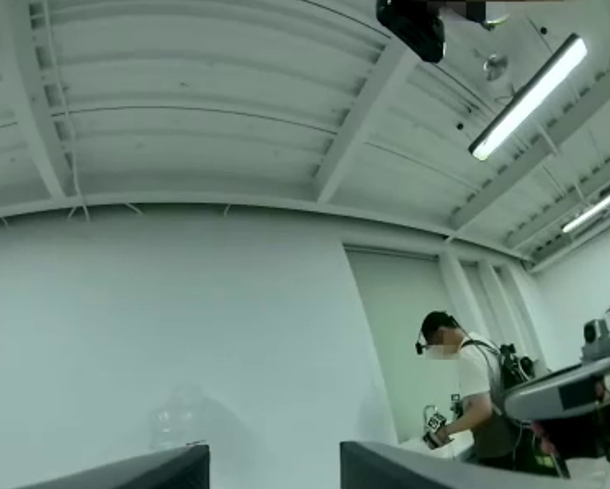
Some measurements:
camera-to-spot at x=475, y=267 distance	332 centimeters
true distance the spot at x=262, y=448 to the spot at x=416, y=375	140 centimeters
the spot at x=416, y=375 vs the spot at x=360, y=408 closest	the spot at x=360, y=408
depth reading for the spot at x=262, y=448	97 centimeters
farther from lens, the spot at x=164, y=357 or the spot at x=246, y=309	the spot at x=246, y=309
